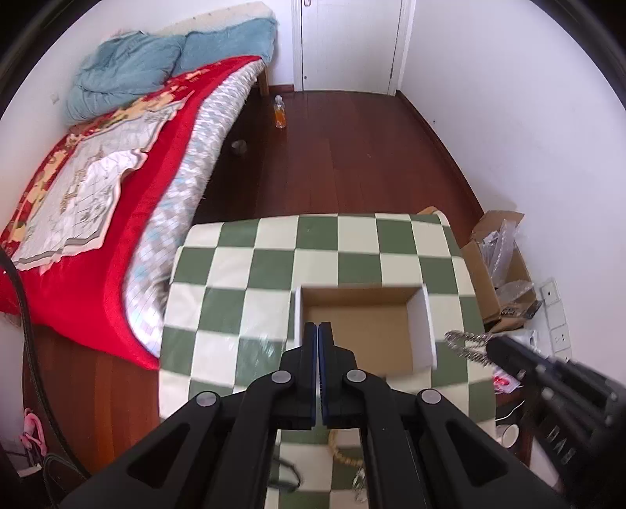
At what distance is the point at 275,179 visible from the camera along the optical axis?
1.120 metres

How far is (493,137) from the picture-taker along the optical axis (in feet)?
2.489

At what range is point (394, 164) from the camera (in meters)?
1.203

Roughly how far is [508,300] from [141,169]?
1256mm

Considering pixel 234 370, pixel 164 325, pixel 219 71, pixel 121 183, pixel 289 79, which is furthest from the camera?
pixel 289 79

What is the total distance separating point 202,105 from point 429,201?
3.627 feet

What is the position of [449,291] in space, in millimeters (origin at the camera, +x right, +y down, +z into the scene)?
(240, 47, 377)

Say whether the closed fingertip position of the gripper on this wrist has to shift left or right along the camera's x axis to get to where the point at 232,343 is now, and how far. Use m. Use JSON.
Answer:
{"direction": "left", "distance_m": 0.124}

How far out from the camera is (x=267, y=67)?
1.479 m

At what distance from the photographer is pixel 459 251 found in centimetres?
41.8

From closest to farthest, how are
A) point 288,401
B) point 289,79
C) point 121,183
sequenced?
point 288,401
point 121,183
point 289,79

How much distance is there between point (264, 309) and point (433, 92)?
1.722 metres

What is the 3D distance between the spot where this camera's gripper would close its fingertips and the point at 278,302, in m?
0.246

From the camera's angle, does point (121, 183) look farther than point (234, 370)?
Yes

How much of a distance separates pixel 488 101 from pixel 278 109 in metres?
1.199

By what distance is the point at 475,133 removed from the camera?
2.910 feet

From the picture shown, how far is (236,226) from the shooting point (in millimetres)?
439

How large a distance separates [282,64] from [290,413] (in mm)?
2231

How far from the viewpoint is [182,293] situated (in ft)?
1.216

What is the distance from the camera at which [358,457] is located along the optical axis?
0.836 ft

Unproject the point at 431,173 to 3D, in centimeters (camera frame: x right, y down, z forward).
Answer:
(66.8, -52.7, 119.0)

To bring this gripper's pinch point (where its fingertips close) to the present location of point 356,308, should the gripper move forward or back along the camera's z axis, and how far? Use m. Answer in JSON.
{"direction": "forward", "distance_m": 0.233}

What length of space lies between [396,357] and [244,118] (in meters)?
1.768

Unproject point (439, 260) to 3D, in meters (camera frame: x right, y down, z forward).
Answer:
(0.234, -0.008, 0.407)

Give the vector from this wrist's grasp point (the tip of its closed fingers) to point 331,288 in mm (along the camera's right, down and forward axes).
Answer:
(23, -4, 187)

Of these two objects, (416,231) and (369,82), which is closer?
(416,231)
